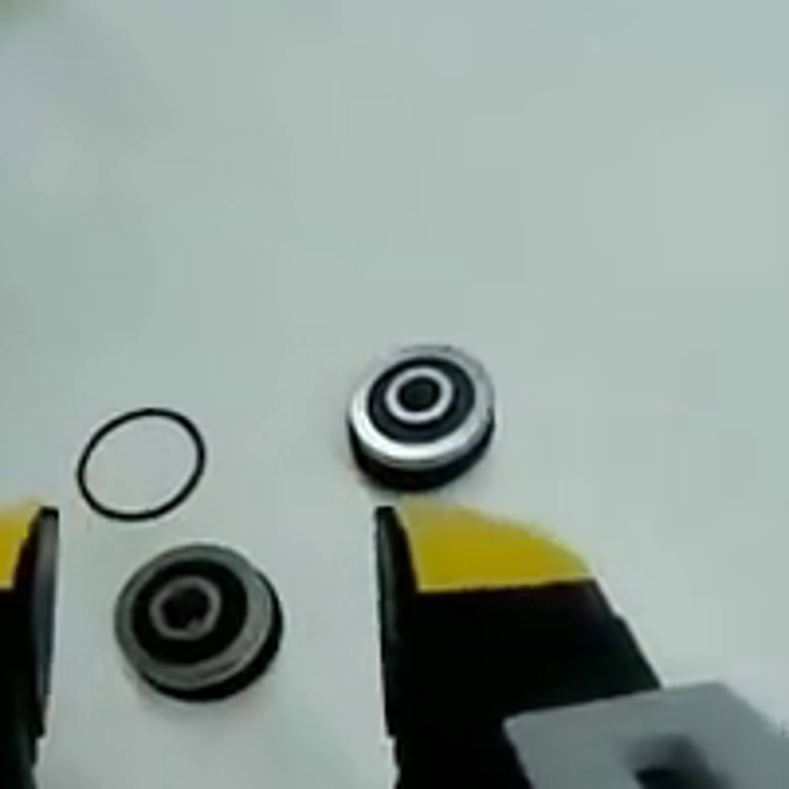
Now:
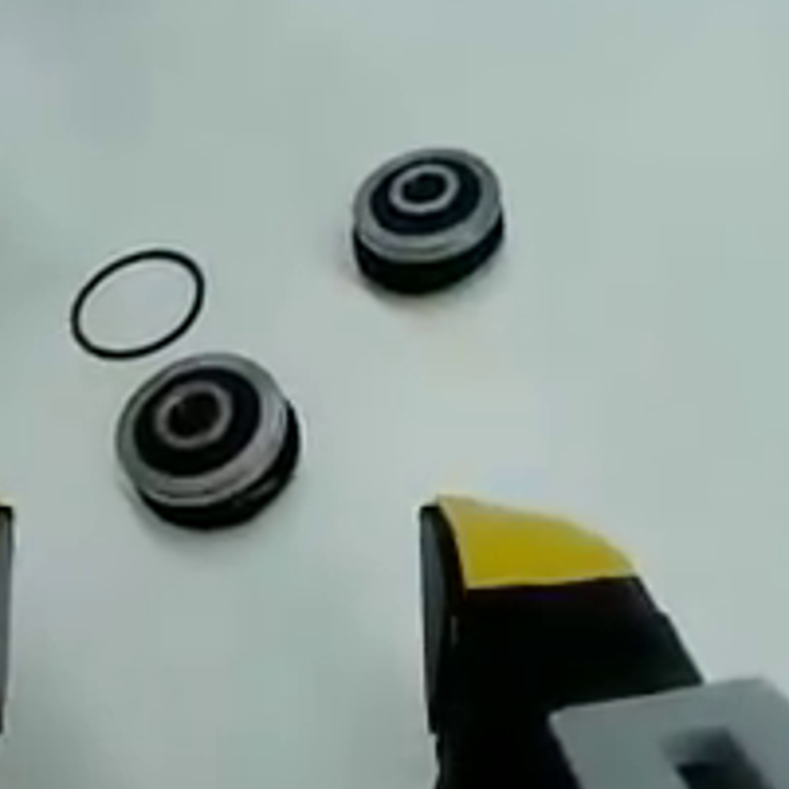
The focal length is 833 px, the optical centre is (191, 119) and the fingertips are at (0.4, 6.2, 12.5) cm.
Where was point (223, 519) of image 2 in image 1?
[213, 694]
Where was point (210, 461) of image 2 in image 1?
[201, 651]
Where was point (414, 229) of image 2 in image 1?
[408, 437]
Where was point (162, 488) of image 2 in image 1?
[159, 672]
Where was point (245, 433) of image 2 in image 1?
[233, 627]
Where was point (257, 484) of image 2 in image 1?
[244, 669]
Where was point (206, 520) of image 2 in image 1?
[197, 694]
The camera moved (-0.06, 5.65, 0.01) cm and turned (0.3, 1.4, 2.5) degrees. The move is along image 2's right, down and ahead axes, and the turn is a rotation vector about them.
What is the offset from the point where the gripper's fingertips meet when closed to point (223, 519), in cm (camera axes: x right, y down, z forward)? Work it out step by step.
Same point in image 1: (213, 694)
Lens distortion: too large to triangulate
Depth by eye ≈ 17.4 cm
Right of the camera ≈ 0.7 cm
Down from the camera ≈ 9.1 cm
From the fingertips = (right, down, depth) - fingertips = (0.7, 9.1, 17.4) - (0.4, 6.2, 12.5) = (0.3, 2.9, 4.9) cm
Would the fingertips close on that exact spot? no
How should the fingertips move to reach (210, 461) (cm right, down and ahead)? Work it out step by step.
Same point in image 1: (201, 651)
Lens distortion: too large to triangulate
Depth by eye ≈ 17.3 cm
Right of the camera ≈ 0.4 cm
Down from the camera ≈ 7.6 cm
From the fingertips = (right, down, depth) - fingertips = (0.4, 7.6, 17.3) - (0.4, 6.2, 12.5) = (0.0, 1.4, 4.8) cm
Would the fingertips close on that exact spot? no
